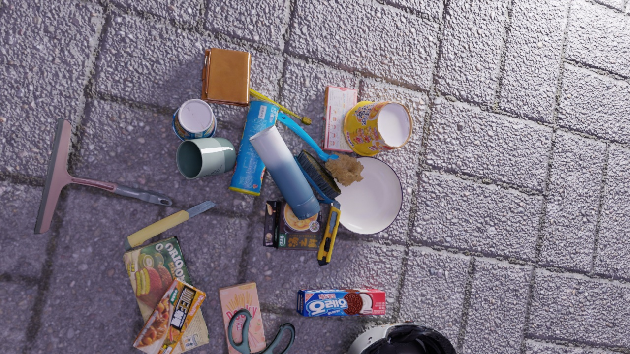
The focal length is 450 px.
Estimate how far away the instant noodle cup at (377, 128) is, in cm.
107.1
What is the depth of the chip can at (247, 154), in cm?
102.4
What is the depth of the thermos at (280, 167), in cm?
98.7
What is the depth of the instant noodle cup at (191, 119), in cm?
97.1
